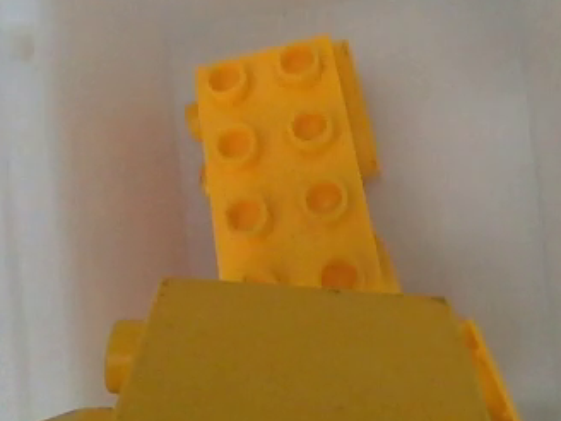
Quick check: how far is the surface at (365, 14) from the surface at (100, 72)? No need to be exact. -> approx. 80 mm
Can you tell how far the surface at (460, 76) is from the camera? No need to be exact. -> approx. 183 mm
How far away does the surface at (100, 72) sit from the point where this was shot? No need to be exact. -> approx. 141 mm
Depth-wise, which is further back, the surface at (262, 252) or the surface at (536, 238)? -> the surface at (536, 238)
Estimate the camera's range to the surface at (490, 308). No need to be exact. -> approx. 181 mm
